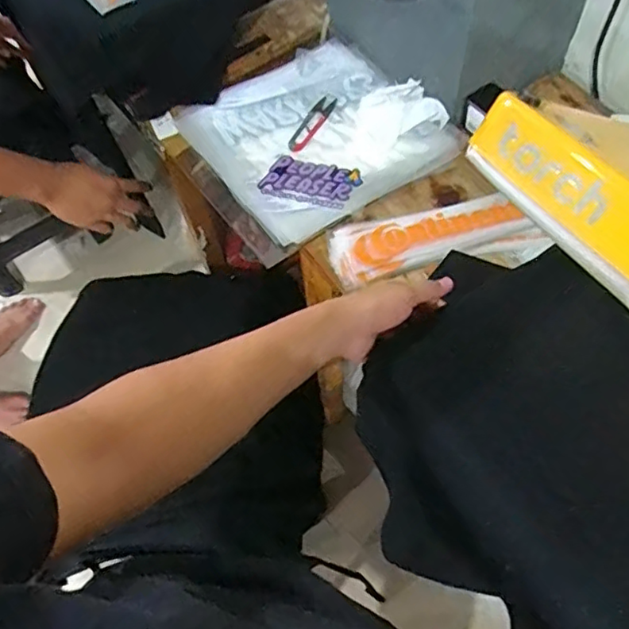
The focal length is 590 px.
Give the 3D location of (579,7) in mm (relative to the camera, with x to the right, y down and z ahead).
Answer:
(371, -430, 831)

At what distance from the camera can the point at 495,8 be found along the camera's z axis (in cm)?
72.9

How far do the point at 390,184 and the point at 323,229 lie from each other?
0.398 feet

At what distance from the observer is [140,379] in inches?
16.05

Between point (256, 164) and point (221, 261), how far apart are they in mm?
499

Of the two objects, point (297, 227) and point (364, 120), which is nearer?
point (297, 227)

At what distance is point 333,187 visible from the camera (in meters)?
0.810

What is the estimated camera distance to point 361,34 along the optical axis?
0.957 metres

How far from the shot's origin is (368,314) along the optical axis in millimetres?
524

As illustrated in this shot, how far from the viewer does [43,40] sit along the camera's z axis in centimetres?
133.3

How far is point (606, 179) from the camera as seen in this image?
0.939 feet

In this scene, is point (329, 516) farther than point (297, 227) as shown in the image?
Yes

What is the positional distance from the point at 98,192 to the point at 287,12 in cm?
44.1

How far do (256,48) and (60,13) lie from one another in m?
0.595

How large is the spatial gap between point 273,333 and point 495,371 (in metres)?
0.307

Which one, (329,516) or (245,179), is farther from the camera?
(329,516)

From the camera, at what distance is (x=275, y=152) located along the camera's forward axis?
2.780ft

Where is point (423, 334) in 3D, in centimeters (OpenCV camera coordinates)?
(12.8, 2.4, 69.7)

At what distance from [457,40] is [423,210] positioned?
21.9cm

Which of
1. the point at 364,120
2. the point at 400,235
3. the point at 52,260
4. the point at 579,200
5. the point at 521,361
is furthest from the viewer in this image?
the point at 52,260

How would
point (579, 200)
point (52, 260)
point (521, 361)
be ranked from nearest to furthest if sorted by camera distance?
point (579, 200)
point (521, 361)
point (52, 260)

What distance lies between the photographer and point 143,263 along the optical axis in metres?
1.816

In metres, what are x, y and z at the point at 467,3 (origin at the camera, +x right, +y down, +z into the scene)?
(0.182, -0.370, 0.707)
